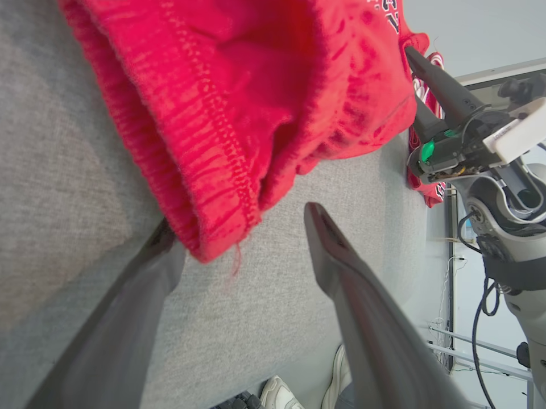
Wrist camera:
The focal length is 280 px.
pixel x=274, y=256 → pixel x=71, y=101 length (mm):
129
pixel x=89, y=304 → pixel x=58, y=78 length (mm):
73
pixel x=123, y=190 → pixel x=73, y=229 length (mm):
20
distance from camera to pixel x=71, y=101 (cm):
7.4
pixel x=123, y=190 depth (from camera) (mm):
90
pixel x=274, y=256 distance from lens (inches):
6.7
